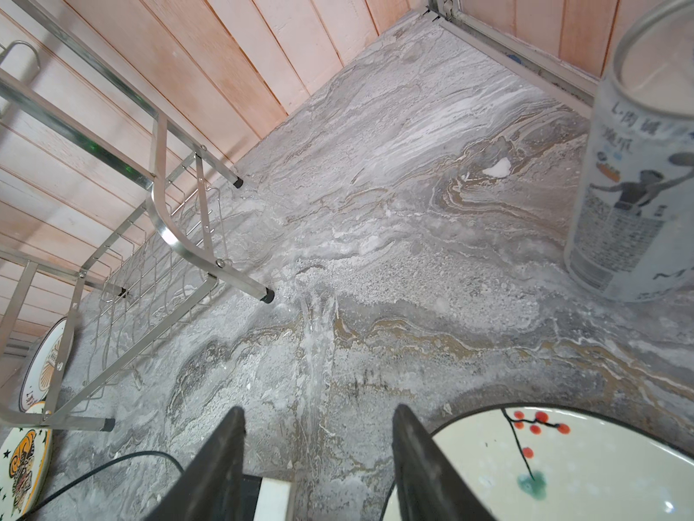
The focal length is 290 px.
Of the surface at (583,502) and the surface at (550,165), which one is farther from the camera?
The surface at (550,165).
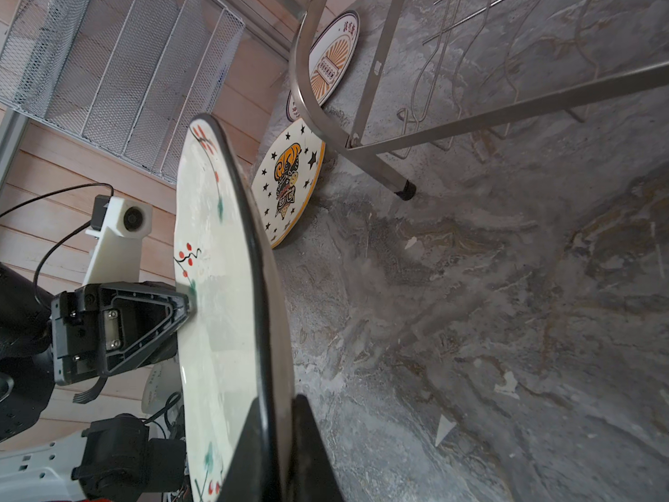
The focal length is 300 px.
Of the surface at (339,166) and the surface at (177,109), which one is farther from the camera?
The surface at (177,109).
